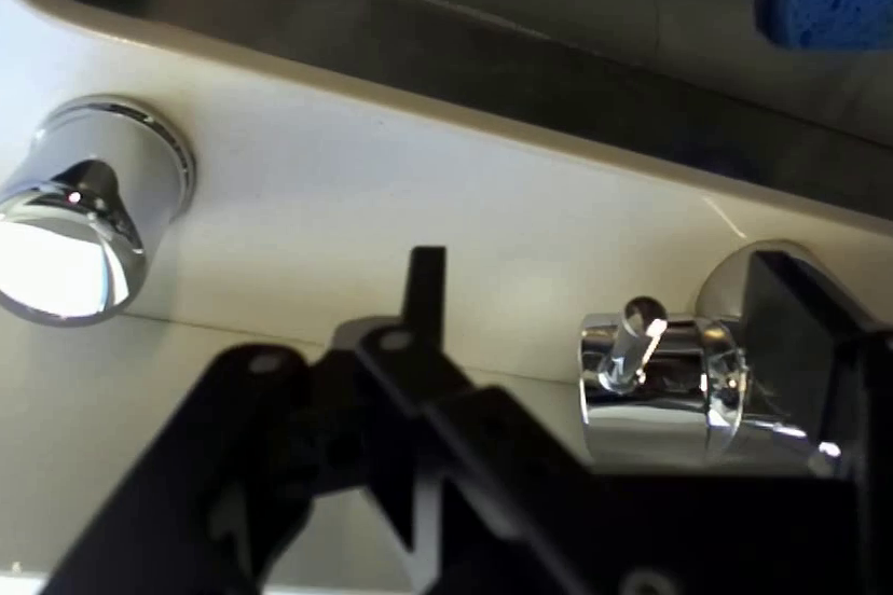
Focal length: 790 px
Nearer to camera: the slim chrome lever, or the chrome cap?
The chrome cap

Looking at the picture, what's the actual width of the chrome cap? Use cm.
3.9 centimeters

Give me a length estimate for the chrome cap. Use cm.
6.9 centimeters

